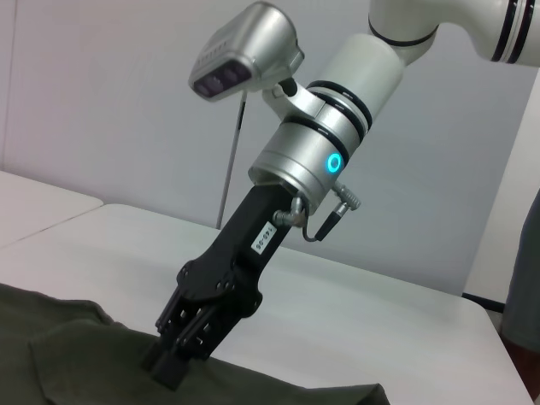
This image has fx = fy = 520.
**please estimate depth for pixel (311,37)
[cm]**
Roughly 72.8 centimetres from the viewpoint.

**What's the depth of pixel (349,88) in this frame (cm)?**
38.1 centimetres from the camera.

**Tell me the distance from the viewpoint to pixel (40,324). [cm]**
I'd estimate 44.7 centimetres.

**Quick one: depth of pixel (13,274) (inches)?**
Depth: 20.9 inches.

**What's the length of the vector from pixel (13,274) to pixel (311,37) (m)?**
They're about 0.482 metres apart.

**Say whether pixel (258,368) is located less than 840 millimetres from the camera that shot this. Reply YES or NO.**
YES

